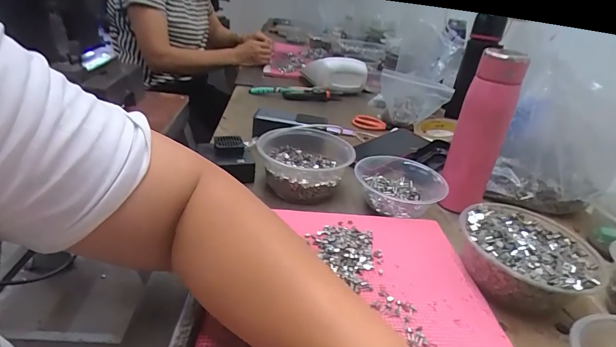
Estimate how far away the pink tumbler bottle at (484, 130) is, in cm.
48.3
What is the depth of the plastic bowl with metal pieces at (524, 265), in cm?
39.0
